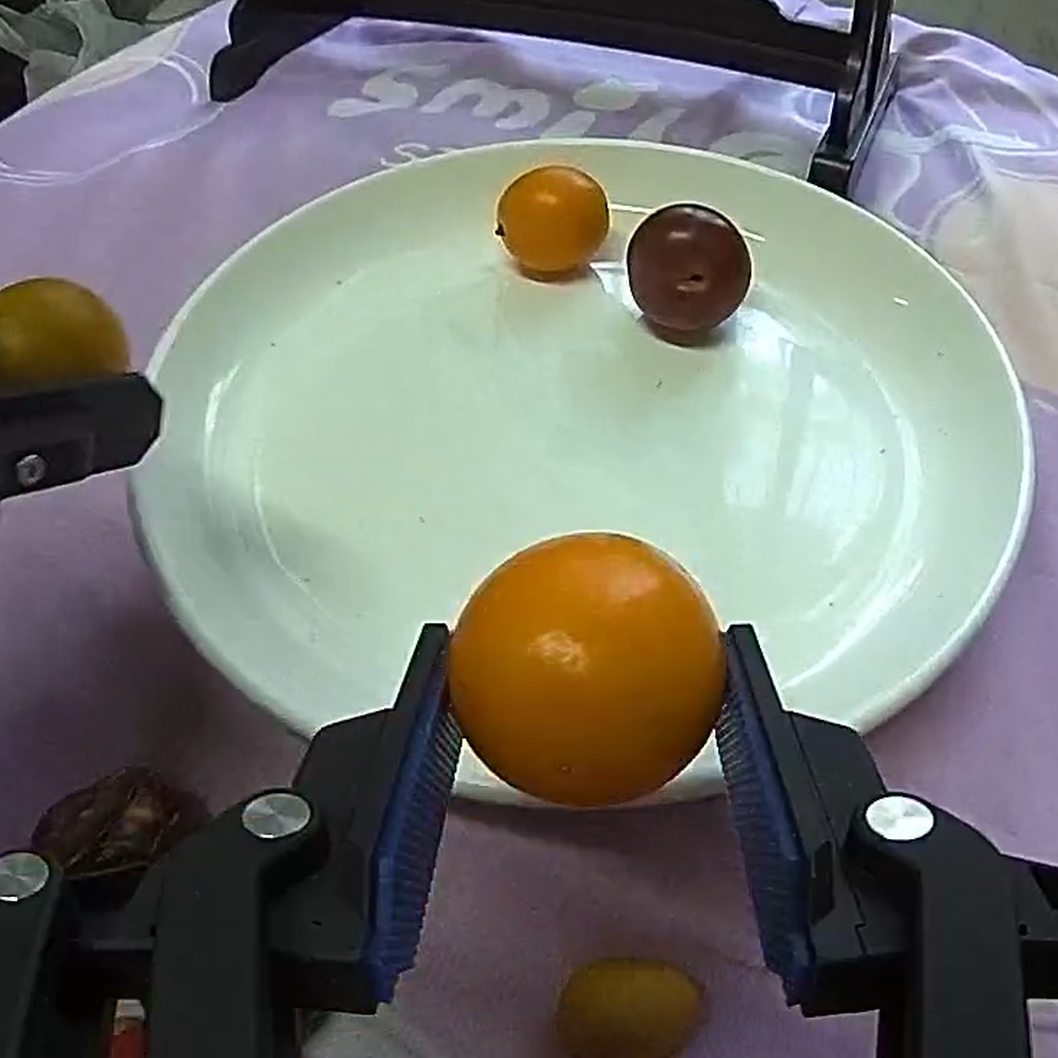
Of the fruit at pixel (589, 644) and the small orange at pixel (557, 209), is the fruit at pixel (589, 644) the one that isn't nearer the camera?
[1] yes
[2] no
2
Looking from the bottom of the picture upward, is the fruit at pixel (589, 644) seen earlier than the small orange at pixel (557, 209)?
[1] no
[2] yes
2
